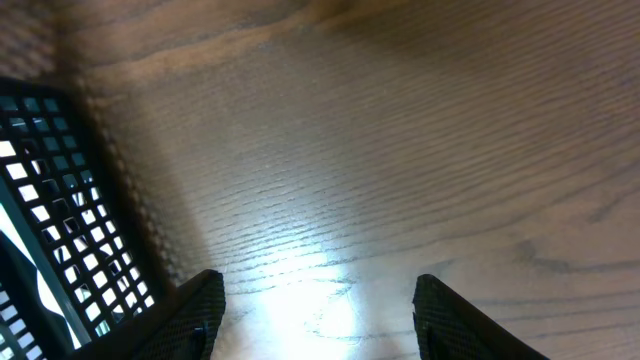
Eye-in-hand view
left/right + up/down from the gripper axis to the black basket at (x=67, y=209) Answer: left: 146 mm and down: 23 mm
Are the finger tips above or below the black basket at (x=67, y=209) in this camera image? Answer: below
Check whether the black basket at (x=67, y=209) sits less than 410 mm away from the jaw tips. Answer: yes
